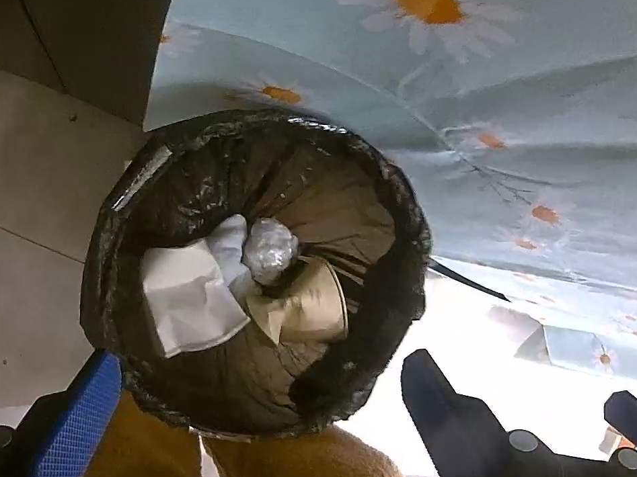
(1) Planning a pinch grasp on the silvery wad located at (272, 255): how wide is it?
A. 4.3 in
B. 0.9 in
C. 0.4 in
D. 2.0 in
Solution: D. 2.0 in
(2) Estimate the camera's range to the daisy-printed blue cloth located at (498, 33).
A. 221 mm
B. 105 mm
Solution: B. 105 mm
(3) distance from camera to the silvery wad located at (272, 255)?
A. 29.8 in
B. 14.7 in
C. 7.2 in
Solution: B. 14.7 in
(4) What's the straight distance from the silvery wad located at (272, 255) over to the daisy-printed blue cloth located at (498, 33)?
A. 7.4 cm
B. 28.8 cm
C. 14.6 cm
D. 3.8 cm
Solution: B. 28.8 cm
